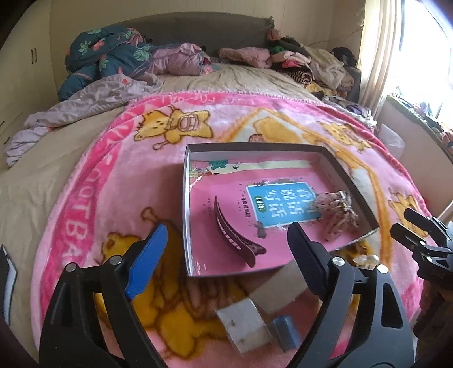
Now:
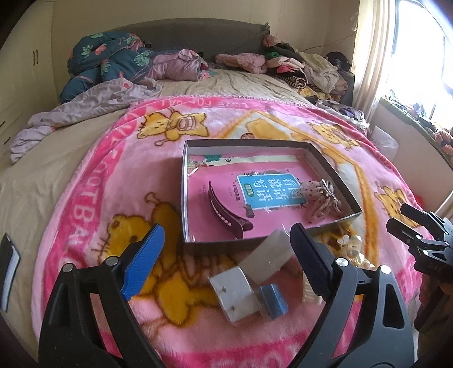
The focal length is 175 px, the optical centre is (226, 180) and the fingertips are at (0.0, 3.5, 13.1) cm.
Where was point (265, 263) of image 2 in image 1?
[279, 293]
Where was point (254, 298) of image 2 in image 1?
[266, 331]
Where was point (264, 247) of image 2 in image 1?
[278, 277]
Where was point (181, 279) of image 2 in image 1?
[186, 311]
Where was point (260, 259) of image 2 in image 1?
[273, 289]
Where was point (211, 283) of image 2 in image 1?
[219, 316]
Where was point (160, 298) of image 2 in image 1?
[163, 331]
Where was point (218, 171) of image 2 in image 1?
[225, 181]
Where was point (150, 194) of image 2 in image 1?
[147, 210]
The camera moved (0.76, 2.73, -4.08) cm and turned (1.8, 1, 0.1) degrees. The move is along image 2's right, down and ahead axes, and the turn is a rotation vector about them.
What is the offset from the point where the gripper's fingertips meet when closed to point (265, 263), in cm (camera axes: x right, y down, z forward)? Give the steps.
In image 1: (279, 293)
Lens distortion: too large to triangulate
Estimated depth ≈ 19.2 cm
Right of the camera ≈ 4.8 cm
Down from the camera ≈ 10.1 cm
From the fingertips = (right, down, depth) − fingertips = (4.8, 10.1, 19.2) − (0.0, 3.5, 13.1) = (4.8, 6.6, 6.1) cm
Between the fingers? no
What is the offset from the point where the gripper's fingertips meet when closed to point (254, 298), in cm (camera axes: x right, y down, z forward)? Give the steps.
In image 1: (266, 331)
Lens distortion: too large to triangulate
Estimated depth ≈ 16.7 cm
Right of the camera ≈ 3.3 cm
Down from the camera ≈ 13.6 cm
From the fingertips = (right, down, depth) − fingertips = (3.3, 13.6, 16.7) − (0.0, 3.5, 13.1) = (3.3, 10.1, 3.6) cm
Between the fingers? no
